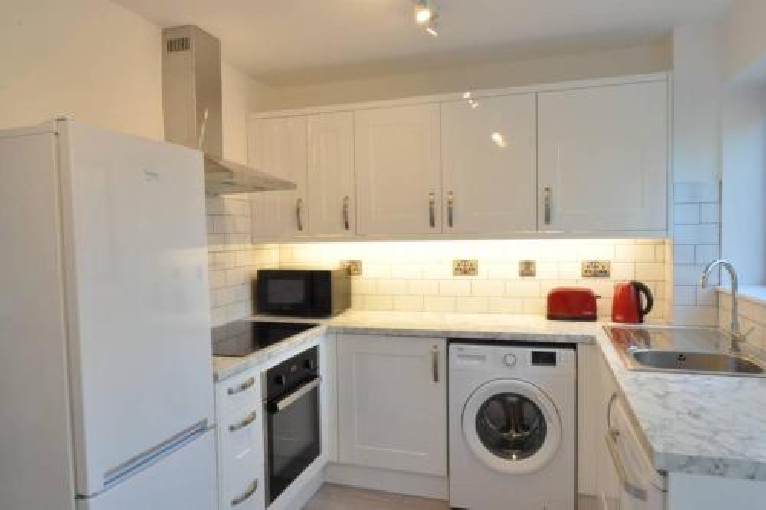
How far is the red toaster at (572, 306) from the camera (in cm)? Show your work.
Edges: (546, 303), (597, 304)
Physical span ≈ 27.5 cm
Apparent span = √((597 − 546)² + (304 − 303)²) = 51 px
Focal length ≈ 480 px
Depth = focal length × physical span / apparent span = 480 × 27.5 / 51 = 258.8 cm
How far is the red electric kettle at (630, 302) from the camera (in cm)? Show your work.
Edges: (632, 280), (632, 324)
Physical span ≈ 22.0 cm
Apparent span = 324 − 280 = 44 px
Depth = focal length × physical span / apparent span = 480 × 22.0 / 44 = 240.0 cm
